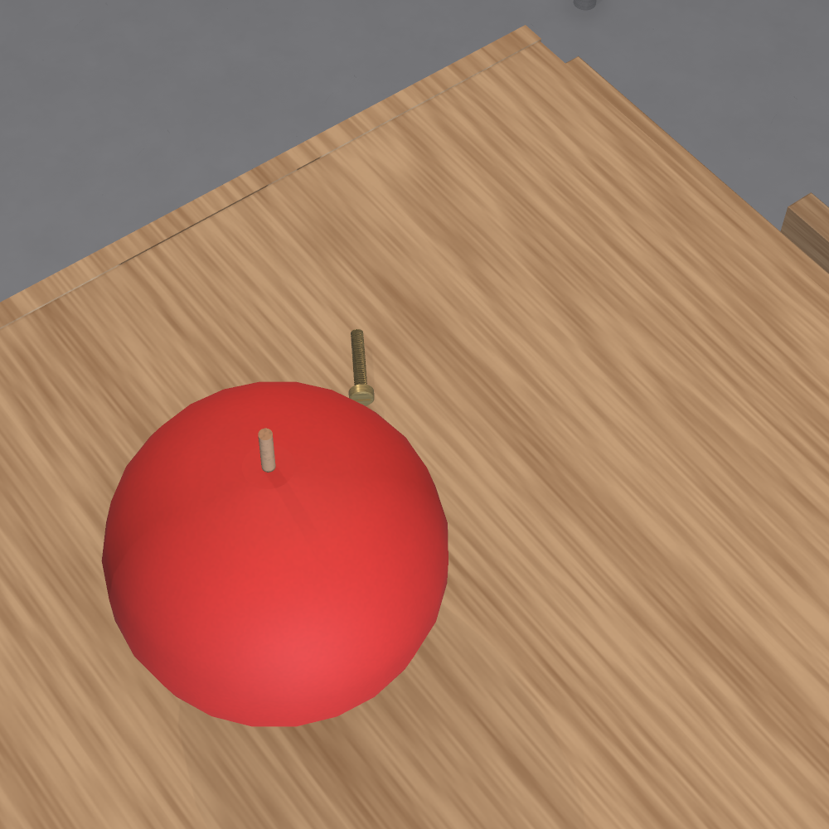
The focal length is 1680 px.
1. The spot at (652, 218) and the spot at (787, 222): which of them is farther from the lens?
the spot at (787, 222)
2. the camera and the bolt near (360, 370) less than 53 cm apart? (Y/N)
Y
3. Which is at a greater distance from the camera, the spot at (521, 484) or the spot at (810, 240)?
the spot at (810, 240)
